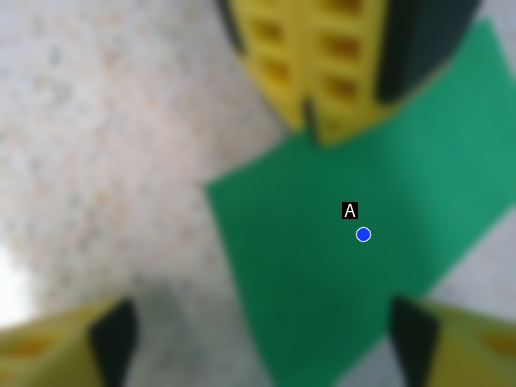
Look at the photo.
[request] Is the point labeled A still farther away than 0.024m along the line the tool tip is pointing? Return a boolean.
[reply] True
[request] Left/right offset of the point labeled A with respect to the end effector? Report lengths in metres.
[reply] 0.044m right.
